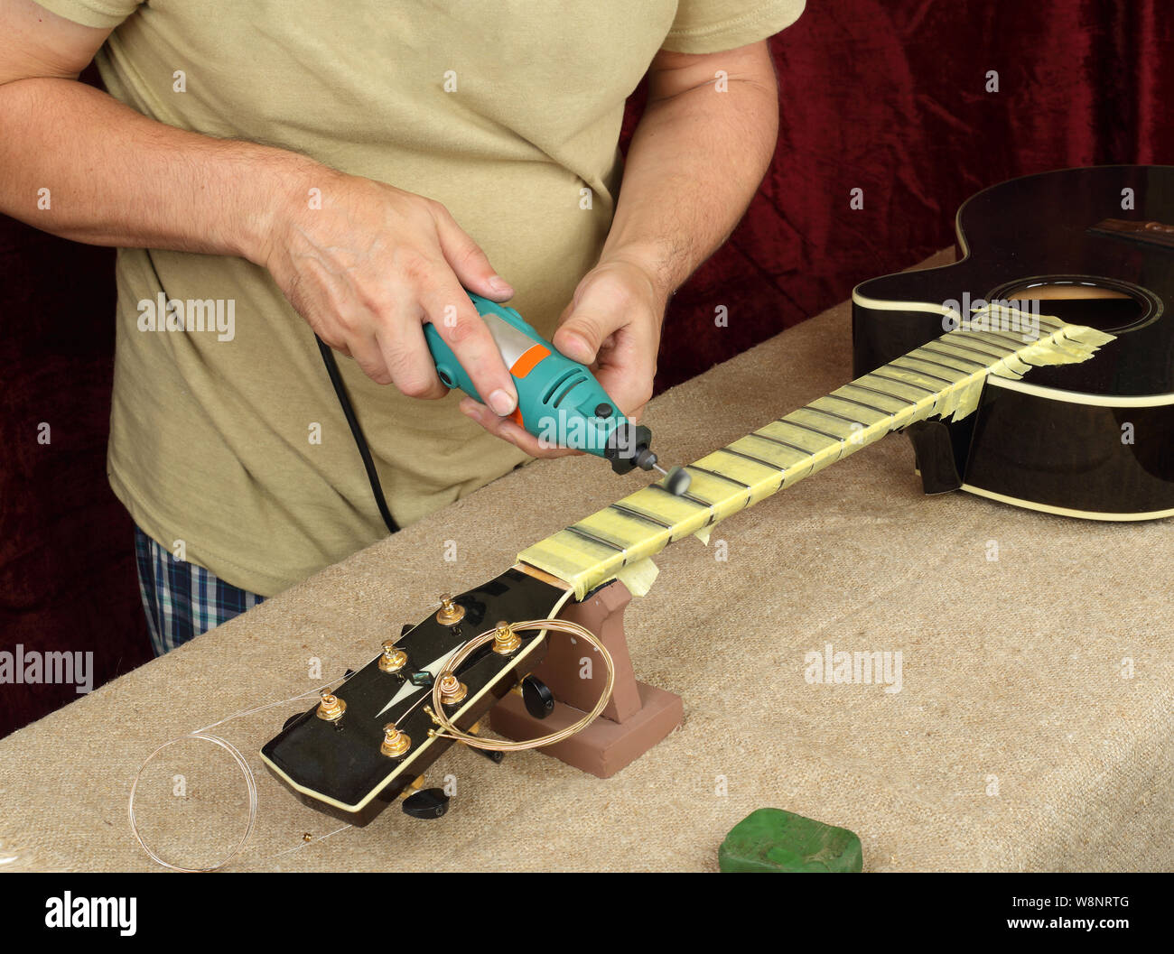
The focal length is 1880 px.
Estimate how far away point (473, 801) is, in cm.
99.4
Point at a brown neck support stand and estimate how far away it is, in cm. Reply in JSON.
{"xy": [583, 689], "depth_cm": 101.9}
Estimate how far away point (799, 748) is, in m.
1.014
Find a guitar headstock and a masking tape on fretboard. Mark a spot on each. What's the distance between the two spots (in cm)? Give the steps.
Guitar headstock: pixel (402, 697), depth ≈ 95.2 cm
Masking tape on fretboard: pixel (809, 442), depth ≈ 113.0 cm
Offset across the image ≈ 26.3 cm
Depth offset = 113.0 − 95.2 = 17.8 cm
Total distance = √(offset across the image² + depth offset²) = √(26.3² + 17.8²) = 31.8 cm
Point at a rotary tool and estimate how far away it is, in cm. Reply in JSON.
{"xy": [555, 395], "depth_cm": 103.8}
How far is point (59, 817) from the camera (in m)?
0.989
